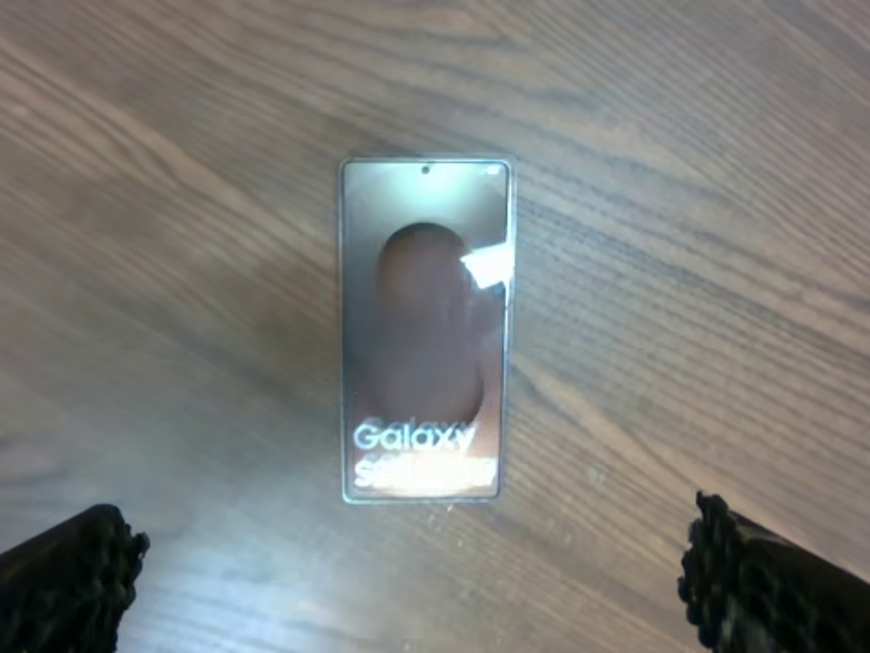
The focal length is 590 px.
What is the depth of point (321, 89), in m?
0.270
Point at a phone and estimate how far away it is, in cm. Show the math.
Location: (425, 205)
Endpoints: (426, 156), (426, 499)
Apparent size = 499 − 156 = 343 px
Real size ≈ 16.5 cm
Depth = focal length × real size ÷ apparent size = 590 × 16.5 ÷ 343 = 28.4 cm
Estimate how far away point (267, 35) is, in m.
0.266
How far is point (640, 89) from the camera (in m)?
0.278
